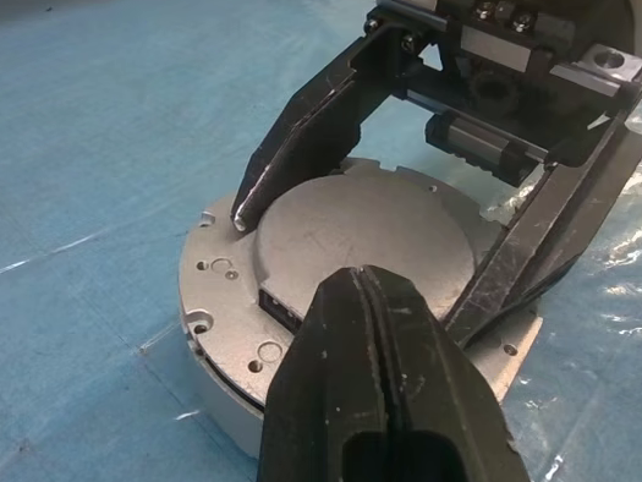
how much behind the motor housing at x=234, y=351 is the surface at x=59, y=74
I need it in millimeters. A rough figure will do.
171 mm
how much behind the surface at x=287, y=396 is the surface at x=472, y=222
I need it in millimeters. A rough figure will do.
68 mm
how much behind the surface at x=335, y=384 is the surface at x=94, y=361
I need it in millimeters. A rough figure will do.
82 mm
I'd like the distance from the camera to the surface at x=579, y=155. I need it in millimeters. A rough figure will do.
114 mm
